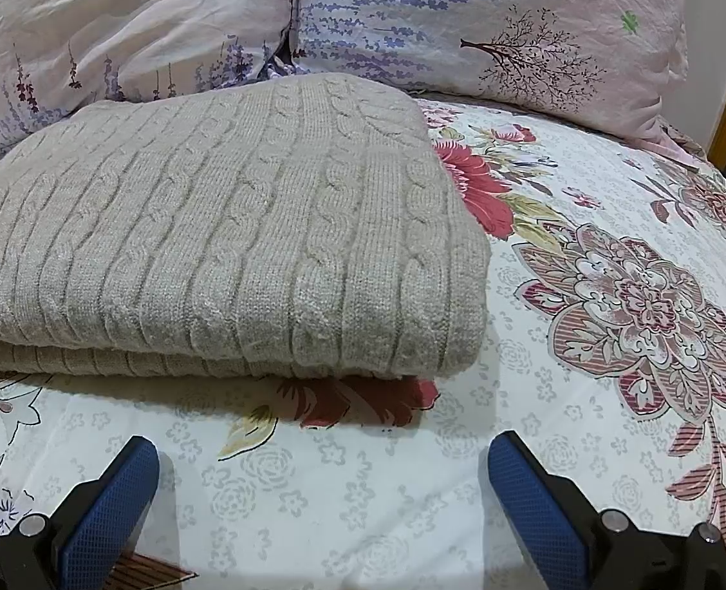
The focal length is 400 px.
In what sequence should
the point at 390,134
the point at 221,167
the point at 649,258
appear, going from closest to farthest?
the point at 221,167 < the point at 390,134 < the point at 649,258

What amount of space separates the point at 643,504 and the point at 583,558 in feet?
0.211

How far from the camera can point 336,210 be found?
10.7cm

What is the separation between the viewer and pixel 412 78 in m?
0.309

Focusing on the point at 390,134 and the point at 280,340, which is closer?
the point at 280,340

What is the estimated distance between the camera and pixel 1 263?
0.291 feet

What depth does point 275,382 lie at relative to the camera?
11.5cm

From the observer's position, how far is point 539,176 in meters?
0.238

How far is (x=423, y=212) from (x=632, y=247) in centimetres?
16.7

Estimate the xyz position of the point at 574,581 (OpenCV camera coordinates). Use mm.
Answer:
(43, 54, 54)

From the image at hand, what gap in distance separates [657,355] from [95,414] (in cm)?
22.0

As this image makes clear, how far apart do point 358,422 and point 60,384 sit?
107 millimetres

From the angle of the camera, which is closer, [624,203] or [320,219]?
[320,219]

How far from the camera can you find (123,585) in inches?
2.68

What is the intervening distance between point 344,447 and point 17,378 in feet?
0.424

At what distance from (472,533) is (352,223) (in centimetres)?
8.9

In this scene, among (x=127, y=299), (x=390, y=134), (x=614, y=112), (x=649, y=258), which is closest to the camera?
(x=127, y=299)

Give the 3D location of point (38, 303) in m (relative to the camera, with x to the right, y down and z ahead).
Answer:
(-0.093, 0.000, 0.086)

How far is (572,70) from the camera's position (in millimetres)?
280

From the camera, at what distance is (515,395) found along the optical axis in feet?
0.392

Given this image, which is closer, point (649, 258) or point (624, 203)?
point (649, 258)

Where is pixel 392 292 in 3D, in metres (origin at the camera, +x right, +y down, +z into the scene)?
(0.007, -0.001, 0.089)

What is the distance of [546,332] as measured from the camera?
14.1 cm
